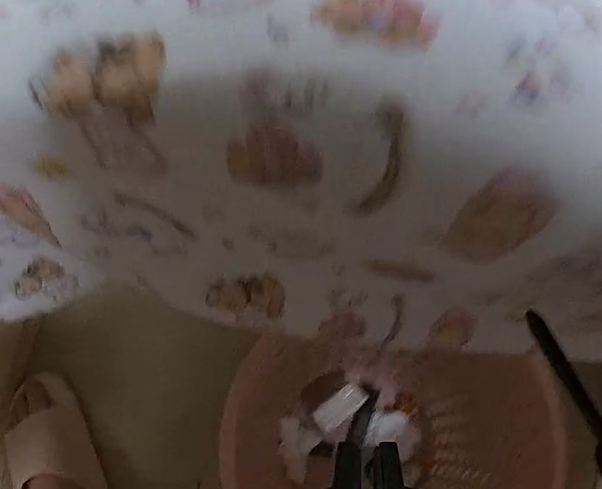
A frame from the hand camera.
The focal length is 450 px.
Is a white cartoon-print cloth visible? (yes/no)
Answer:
yes
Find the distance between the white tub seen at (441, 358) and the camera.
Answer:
I can't find the white tub in this picture.
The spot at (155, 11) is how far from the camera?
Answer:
10.6 centimeters or so.
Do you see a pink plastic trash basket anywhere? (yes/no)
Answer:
yes
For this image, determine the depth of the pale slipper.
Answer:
Maybe 36.0 centimeters.
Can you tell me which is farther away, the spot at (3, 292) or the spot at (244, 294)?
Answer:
The spot at (3, 292), I'd say.
